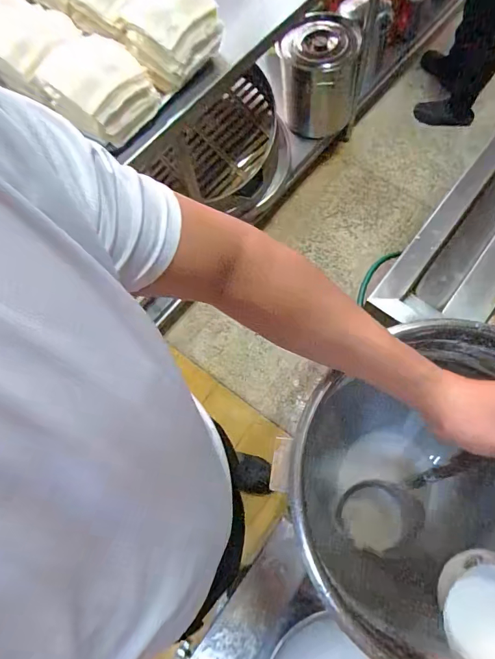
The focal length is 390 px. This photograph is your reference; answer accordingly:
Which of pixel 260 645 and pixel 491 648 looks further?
pixel 260 645

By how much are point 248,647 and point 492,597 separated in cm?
40.9

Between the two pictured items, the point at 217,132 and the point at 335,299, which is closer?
the point at 335,299

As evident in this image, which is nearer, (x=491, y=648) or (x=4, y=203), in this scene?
(x=4, y=203)

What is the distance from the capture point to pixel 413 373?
35.0 centimetres

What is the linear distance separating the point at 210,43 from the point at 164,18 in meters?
0.107

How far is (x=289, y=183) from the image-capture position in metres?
1.845

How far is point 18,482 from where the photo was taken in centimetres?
20.7

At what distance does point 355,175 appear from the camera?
5.889 feet

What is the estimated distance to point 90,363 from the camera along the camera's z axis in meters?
0.236

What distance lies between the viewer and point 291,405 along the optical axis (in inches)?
57.83

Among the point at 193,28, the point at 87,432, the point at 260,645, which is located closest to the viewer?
the point at 87,432

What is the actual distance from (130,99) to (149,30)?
0.474 feet

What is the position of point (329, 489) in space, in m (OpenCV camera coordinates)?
(0.139, 0.270, 0.634)

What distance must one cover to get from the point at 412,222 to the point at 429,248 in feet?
3.567

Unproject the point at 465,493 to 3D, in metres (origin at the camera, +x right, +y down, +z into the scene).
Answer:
(0.329, 0.247, 0.549)

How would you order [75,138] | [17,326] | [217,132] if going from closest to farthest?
[17,326] → [75,138] → [217,132]

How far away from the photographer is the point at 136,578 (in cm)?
27.9

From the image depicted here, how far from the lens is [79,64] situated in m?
0.849

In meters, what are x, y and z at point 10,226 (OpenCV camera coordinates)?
(-0.119, -0.052, 0.211)

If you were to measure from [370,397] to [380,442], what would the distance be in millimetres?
77

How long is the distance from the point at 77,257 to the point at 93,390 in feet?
0.256

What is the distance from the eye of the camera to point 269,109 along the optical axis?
4.757ft
